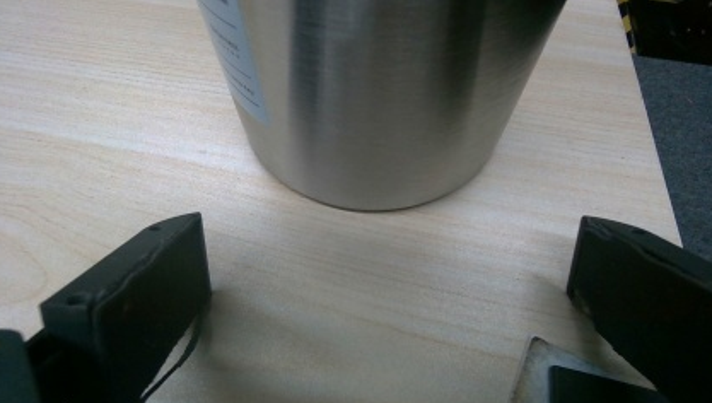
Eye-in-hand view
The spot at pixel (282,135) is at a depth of 4.0 inches.
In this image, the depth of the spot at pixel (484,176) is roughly 5.0 inches.
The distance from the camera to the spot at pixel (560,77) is 6.1 inches.
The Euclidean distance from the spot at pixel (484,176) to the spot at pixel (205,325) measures 3.9 inches.
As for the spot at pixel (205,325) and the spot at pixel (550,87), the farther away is the spot at pixel (550,87).
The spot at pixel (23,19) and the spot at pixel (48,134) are 3.6 inches apart.
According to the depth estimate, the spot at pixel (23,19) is 7.2 inches from the camera.
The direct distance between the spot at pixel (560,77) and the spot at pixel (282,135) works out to 4.8 inches.
